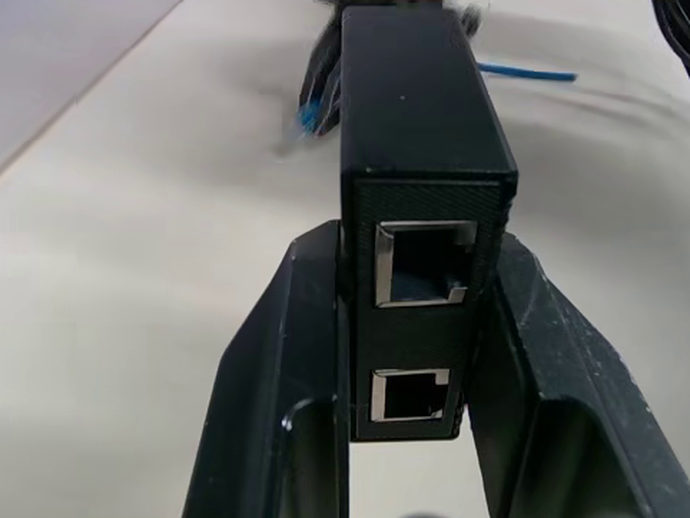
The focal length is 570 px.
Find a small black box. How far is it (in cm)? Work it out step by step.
Location: (428, 166)
Endpoints: (342, 224), (505, 221)
Size in pixels = √((505 - 342)² + (224 - 221)²) = 163 px
Real size ≈ 1.9 cm
Depth = focal length · real size / size in pixels = 570 · 1.9 / 163 = 6.6 cm
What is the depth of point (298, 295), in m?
0.073
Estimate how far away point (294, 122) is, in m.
0.321
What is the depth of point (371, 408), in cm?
8.4
